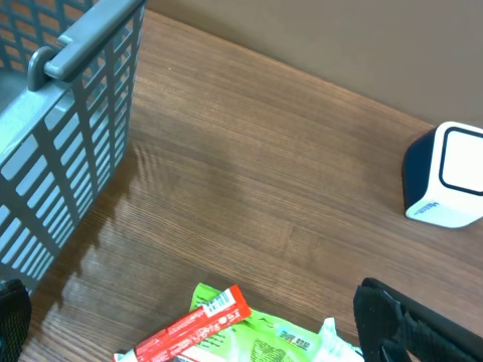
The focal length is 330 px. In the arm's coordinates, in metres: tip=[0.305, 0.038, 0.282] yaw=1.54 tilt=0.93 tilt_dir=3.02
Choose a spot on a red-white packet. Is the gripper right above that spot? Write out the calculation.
Red-white packet: at (225, 311)
Spot straight below the gripper: (157, 331)
Gap right in the picture ≈ 0.068 m
Gap up in the picture ≈ 0.020 m
Picture right, in the arm's axes = (cos(yaw), sin(yaw)) = (cos(1.54), sin(1.54)) = (0.031, 1.000)
Picture up, in the arm's axes = (-sin(yaw), cos(yaw)) = (-1.000, 0.031)
Move = gap right × picture right + gap up × picture up = 0.068 × (0.031, 1.000) + 0.020 × (-1.000, 0.031) = (-0.018, 0.069) m
Goal = tip + move = (0.305, 0.038) + (-0.018, 0.069) = (0.287, 0.107) m
Distance to move = √((-0.018)² + 0.069²) = 0.071 m
Lined up (within 0.02 m)? 0.071 ≥ 0.02, so no
